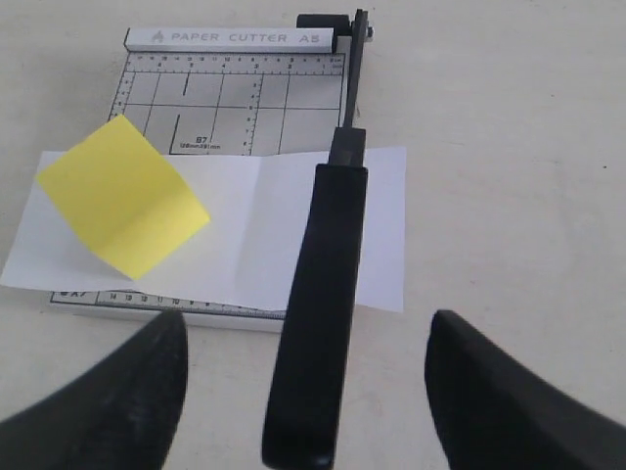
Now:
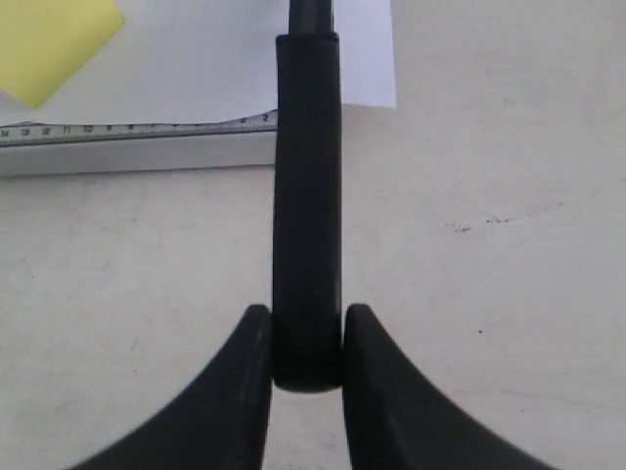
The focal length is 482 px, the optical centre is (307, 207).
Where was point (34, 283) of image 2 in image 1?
hidden
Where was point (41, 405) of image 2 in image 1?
out of view
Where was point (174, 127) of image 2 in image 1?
[239, 309]
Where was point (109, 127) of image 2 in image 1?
[191, 302]
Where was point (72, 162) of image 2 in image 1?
hidden
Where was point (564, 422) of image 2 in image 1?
out of view
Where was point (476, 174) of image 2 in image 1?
hidden
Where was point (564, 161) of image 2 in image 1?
hidden
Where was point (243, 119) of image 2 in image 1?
hidden
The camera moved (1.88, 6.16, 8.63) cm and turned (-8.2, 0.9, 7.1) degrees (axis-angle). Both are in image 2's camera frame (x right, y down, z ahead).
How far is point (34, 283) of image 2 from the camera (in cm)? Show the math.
Same point in image 1: hidden, so can't triangulate
Depth ~ 22.8 cm
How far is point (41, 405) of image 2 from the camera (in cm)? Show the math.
Same point in image 1: out of view, so can't triangulate
Depth ~ 21.3 cm
